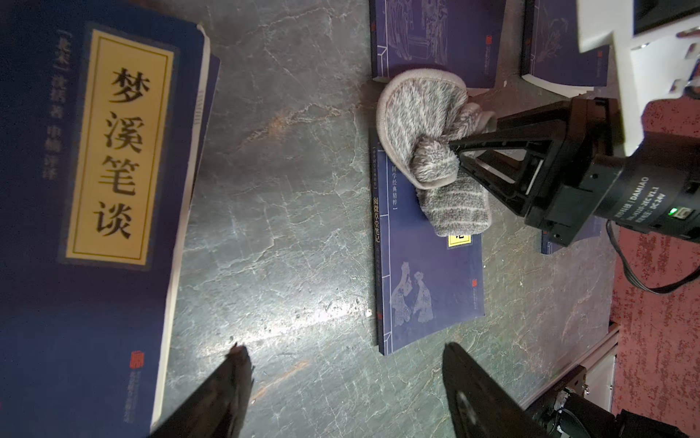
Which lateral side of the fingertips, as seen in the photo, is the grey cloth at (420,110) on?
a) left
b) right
b) right
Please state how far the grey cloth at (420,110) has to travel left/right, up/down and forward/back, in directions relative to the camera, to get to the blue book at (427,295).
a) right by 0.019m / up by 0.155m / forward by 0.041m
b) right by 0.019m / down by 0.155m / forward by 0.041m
b) right by 0.019m / down by 0.155m / forward by 0.041m
